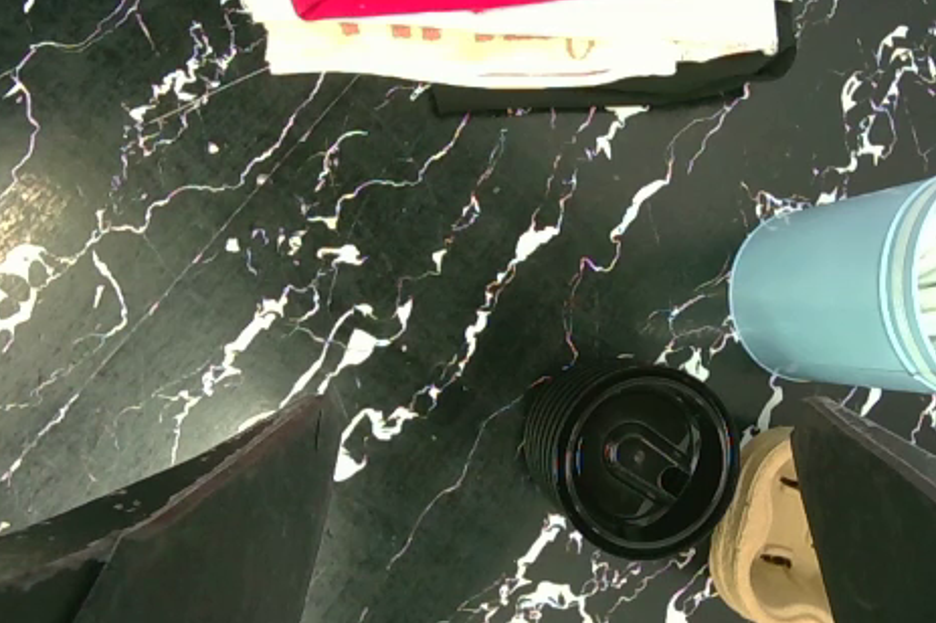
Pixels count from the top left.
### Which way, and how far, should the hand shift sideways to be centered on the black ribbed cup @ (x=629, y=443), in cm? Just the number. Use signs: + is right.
3.0

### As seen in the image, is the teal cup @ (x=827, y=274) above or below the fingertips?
above

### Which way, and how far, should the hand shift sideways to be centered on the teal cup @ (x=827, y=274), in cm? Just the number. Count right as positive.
12.8

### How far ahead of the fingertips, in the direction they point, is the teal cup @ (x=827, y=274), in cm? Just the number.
18.3

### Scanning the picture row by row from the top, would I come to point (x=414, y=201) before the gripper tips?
yes

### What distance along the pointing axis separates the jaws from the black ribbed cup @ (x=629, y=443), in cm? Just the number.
11.5

